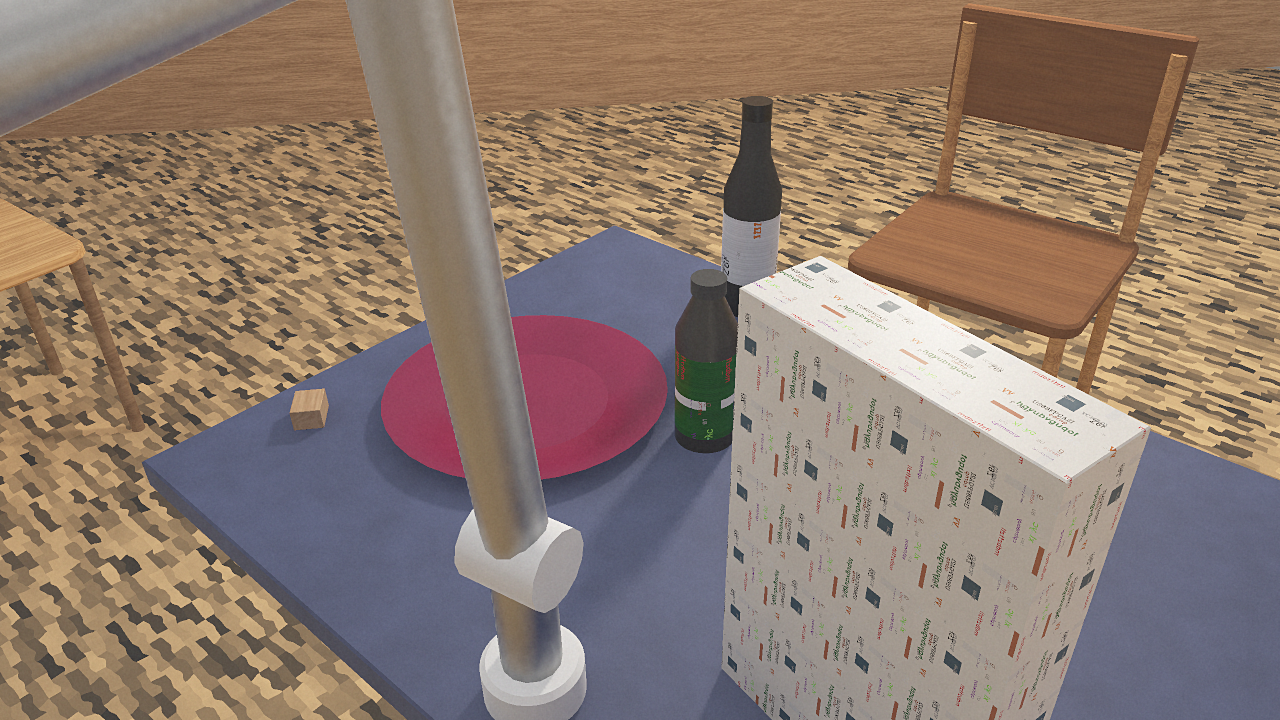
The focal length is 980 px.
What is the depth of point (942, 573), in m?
0.454
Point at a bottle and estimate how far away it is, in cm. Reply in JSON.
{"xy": [751, 204], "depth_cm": 98.5}
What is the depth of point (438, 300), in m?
0.450
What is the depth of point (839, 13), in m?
3.877
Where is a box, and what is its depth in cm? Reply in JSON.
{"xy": [907, 510], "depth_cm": 45.9}
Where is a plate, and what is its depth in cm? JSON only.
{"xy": [566, 389], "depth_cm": 94.7}
